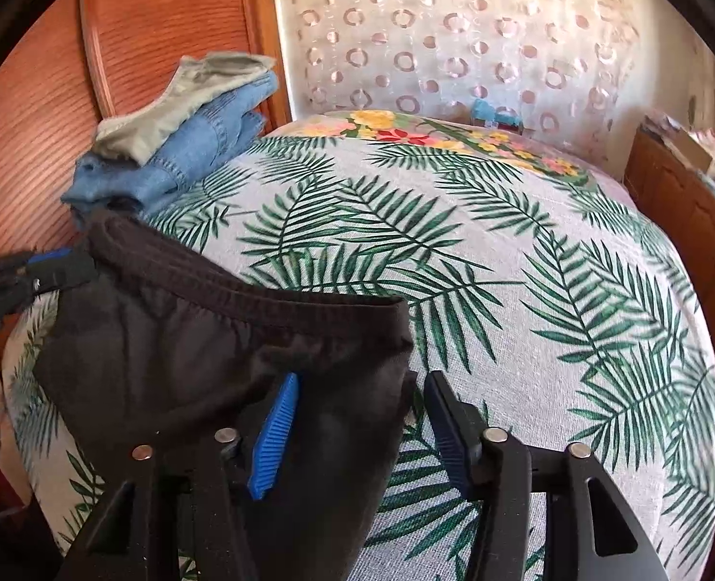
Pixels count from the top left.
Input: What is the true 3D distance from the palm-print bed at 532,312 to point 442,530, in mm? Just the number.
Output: 125
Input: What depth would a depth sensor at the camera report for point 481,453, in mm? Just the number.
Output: 69
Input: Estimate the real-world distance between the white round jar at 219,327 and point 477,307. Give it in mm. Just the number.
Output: No white round jar in view.
